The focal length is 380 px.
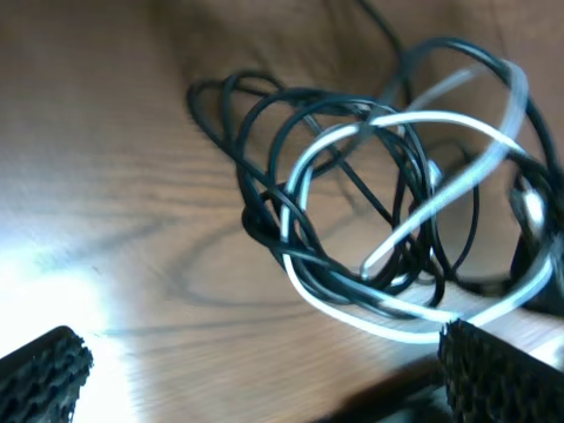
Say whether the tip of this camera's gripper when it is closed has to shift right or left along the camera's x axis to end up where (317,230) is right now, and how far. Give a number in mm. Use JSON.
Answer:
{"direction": "right", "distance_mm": 35}

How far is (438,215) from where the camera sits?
405 millimetres

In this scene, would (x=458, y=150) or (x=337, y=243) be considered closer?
(x=337, y=243)

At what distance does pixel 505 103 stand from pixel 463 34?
114 millimetres

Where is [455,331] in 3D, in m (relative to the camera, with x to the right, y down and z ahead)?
(0.040, 0.028, 0.090)

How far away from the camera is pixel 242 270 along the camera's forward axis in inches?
10.82

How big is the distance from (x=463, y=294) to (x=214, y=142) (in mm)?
362

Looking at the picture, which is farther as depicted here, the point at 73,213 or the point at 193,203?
the point at 193,203

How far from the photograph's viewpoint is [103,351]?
226mm

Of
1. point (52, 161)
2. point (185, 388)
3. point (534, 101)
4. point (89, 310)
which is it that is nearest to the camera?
point (52, 161)

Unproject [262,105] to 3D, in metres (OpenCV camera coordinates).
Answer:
(-0.014, -0.072, 0.258)

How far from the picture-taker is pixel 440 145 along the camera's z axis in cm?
38.6

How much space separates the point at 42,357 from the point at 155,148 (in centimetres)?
16.6

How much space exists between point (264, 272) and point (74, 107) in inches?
6.57

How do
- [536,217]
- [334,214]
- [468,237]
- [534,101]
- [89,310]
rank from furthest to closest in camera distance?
[534,101] → [468,237] → [334,214] → [89,310] → [536,217]

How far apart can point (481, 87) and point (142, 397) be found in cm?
42.7

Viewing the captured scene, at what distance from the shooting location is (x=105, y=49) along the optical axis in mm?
199

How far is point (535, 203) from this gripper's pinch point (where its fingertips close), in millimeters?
127

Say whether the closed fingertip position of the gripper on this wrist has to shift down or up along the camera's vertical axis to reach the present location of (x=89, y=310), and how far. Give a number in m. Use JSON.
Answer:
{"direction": "down", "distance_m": 0.025}

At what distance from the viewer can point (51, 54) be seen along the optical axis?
18.5 centimetres

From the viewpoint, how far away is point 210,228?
10.01 inches

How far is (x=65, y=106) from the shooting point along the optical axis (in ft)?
0.63

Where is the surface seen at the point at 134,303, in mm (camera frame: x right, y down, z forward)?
(-92, 58, 233)

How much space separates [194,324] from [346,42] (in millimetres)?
237

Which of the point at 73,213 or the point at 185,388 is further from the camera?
the point at 185,388

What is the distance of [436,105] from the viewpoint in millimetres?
371

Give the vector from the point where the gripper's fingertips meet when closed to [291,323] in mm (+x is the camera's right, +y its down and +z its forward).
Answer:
(14, 58, 217)
